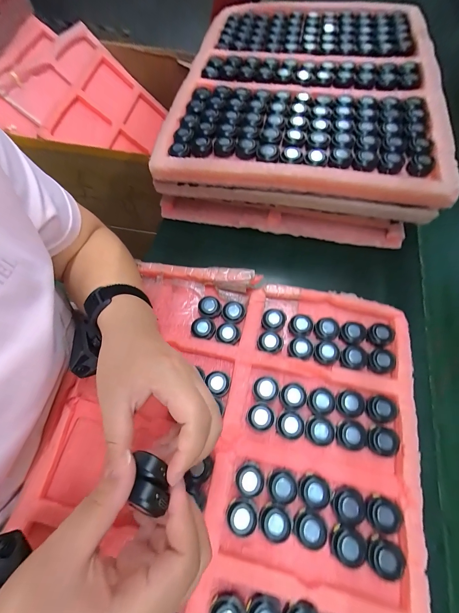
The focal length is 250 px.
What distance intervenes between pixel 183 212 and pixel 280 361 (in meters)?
0.290

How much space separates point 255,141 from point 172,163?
0.119 metres

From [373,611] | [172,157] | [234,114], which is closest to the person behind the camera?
[373,611]

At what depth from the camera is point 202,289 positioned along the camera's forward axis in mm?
341

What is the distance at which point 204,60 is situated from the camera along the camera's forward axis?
0.488 m

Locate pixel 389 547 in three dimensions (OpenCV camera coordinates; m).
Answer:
(0.140, 0.213, 0.209)

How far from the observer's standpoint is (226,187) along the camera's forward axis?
35.0cm

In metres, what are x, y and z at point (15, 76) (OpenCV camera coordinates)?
(-0.524, -0.555, 0.643)

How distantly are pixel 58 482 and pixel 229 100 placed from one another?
550 mm

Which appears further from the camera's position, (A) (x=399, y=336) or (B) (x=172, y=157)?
(B) (x=172, y=157)

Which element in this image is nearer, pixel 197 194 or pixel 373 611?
pixel 373 611

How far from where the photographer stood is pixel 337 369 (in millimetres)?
288

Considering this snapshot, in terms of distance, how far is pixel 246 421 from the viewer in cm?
26.8

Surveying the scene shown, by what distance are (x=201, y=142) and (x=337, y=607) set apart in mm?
518

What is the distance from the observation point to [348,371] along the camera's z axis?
28.6cm

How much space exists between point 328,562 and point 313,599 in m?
0.029

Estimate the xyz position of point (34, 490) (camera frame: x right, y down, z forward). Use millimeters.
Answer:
(-194, 184, 230)

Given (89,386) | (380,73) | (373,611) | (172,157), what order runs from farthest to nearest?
(380,73)
(172,157)
(89,386)
(373,611)

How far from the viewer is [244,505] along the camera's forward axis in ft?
0.737

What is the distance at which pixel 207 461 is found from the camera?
0.808 feet

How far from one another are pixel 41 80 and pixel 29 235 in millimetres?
842

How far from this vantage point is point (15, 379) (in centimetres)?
19.8

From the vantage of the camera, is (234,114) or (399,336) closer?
(399,336)
